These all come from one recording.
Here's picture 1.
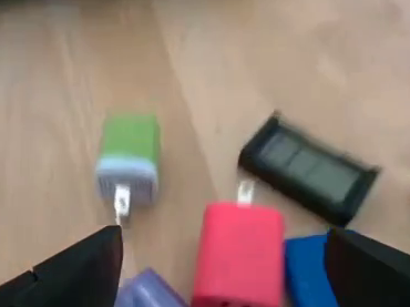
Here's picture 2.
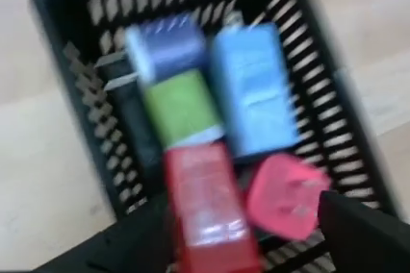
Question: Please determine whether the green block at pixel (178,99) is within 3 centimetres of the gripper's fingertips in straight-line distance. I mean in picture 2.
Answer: No

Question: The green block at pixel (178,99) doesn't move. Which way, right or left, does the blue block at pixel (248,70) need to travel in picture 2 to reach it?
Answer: left

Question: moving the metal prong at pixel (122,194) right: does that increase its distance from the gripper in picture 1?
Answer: No

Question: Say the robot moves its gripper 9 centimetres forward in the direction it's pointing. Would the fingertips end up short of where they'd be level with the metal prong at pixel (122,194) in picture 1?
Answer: No

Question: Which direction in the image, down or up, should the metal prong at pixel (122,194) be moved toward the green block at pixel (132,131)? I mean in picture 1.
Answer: up

